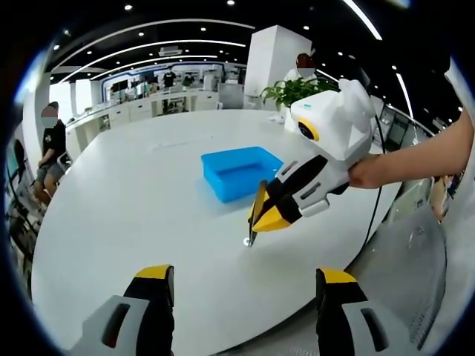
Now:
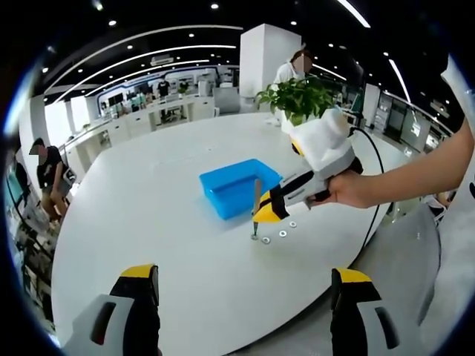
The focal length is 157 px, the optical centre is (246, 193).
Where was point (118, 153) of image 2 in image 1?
[118, 133]
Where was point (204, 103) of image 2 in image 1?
[208, 97]
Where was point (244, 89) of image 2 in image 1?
[249, 88]
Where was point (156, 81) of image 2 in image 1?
[162, 72]
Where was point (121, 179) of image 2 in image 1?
[118, 158]
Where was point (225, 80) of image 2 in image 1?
[230, 77]
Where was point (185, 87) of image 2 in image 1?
[190, 81]
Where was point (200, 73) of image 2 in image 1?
[207, 68]
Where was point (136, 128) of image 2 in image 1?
[138, 115]
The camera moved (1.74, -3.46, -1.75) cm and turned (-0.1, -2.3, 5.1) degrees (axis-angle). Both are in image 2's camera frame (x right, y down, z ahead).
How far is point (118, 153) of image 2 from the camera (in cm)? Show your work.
In image 1: (118, 133)
Lens distortion: too large to triangulate
Depth by eye ~ 63.9 cm
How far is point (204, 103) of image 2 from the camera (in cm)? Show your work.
In image 1: (208, 97)
Lens distortion: too large to triangulate
Depth by eye ~ 221.7 cm
